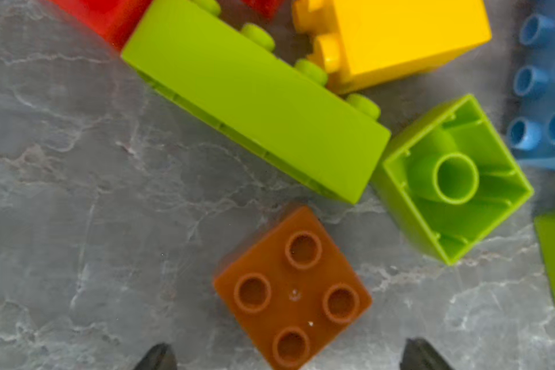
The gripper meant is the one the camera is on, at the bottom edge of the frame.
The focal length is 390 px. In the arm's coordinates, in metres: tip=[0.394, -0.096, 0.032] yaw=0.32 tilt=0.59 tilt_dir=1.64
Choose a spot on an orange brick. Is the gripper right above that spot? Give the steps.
Orange brick: pixel (292, 292)
Where the gripper would land: (284, 363)
Error right in the image ≈ 0.002 m
Error up in the image ≈ 0.017 m
Image right, in the arm's axes = (cos(yaw), sin(yaw)) = (cos(0.32), sin(0.32)) = (0.949, 0.315)
Image up, in the arm's axes = (-sin(yaw), cos(yaw)) = (-0.315, 0.949)
Move = error right × image right + error up × image up = 0.002 × (0.949, 0.315) + 0.017 × (-0.315, 0.949) = (-0.003, 0.017) m
New position = tip + move = (0.394, -0.096) + (-0.003, 0.017) = (0.391, -0.079) m
Length of the move = √((-0.003)² + 0.017²) = 0.017 m
Lined up (within 0.02 m)? 0.017 < 0.02, so yes
